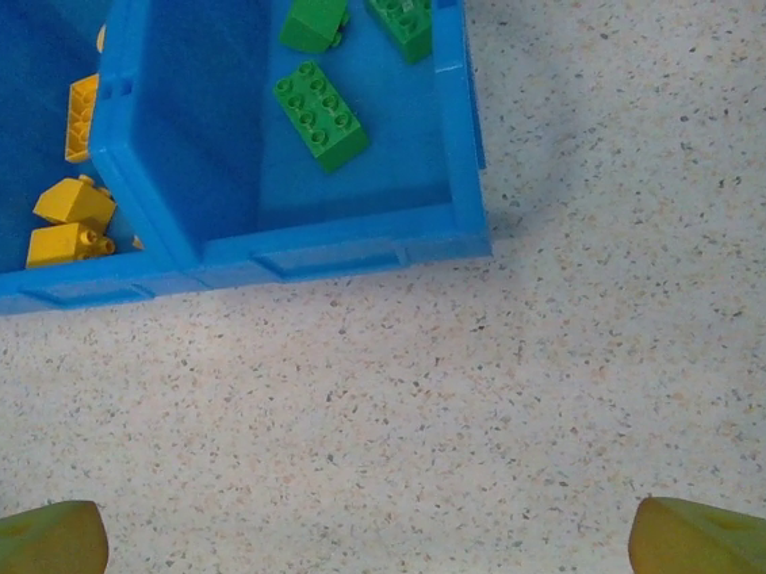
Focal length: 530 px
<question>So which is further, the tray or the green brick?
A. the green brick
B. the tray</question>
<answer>A</answer>
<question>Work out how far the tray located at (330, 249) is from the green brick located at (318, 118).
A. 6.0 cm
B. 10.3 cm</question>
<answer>B</answer>
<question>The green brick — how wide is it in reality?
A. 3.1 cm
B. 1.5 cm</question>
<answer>A</answer>
